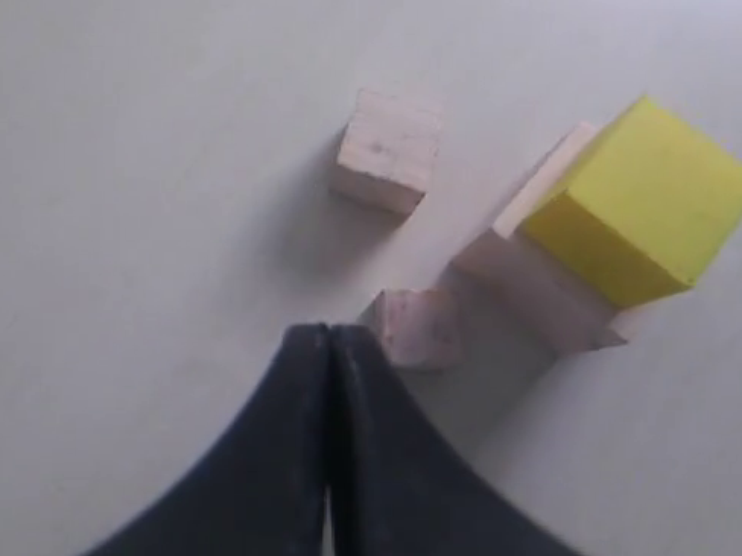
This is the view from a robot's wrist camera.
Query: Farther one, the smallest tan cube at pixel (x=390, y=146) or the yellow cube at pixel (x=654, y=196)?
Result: It would be the smallest tan cube.
